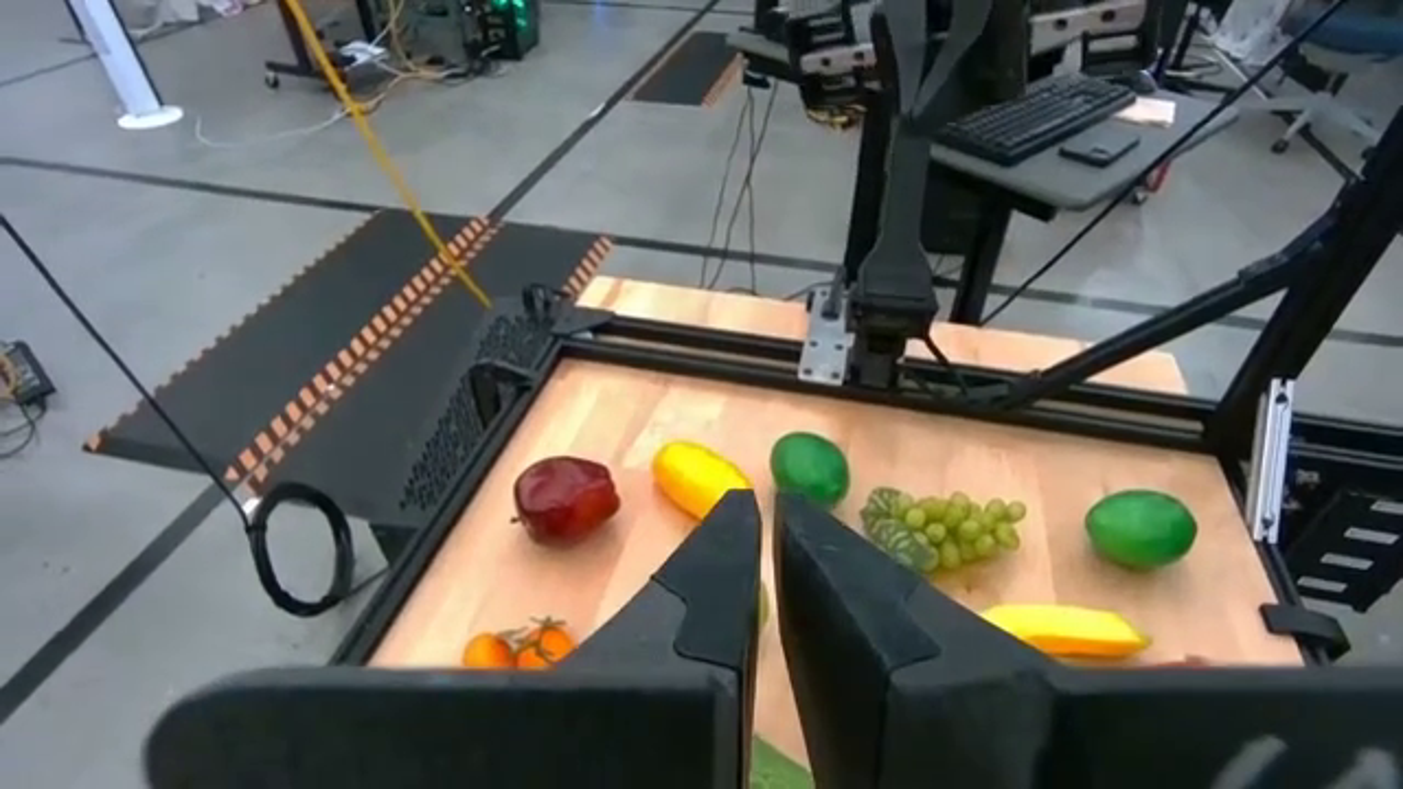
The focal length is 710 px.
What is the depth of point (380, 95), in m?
4.111
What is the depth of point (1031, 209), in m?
1.114
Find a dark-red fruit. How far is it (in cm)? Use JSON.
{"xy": [566, 494], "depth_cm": 60.6}
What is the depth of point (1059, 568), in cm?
62.5
